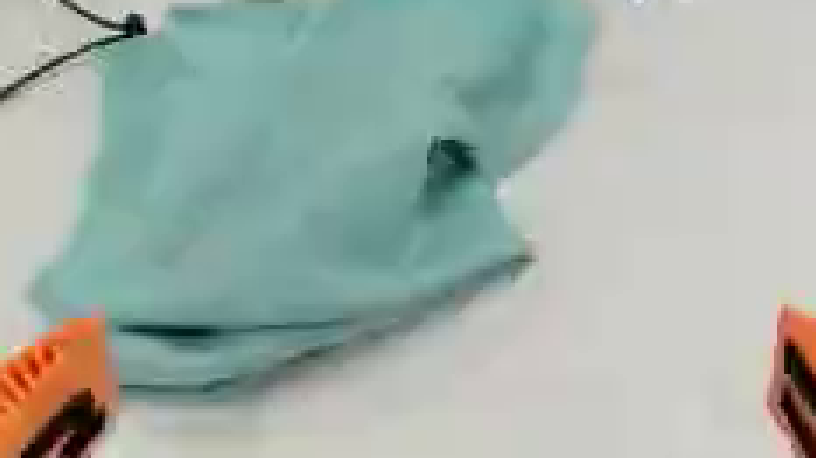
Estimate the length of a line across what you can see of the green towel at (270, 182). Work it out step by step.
Actual size: about 20.7 cm
Edge pixels: (79, 222), (563, 122)
Size in pixels = sqrt((563 - 79)^2 + (222 - 122)^2) = 494 px
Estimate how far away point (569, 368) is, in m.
0.280
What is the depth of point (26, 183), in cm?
34.5
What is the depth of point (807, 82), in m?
0.411
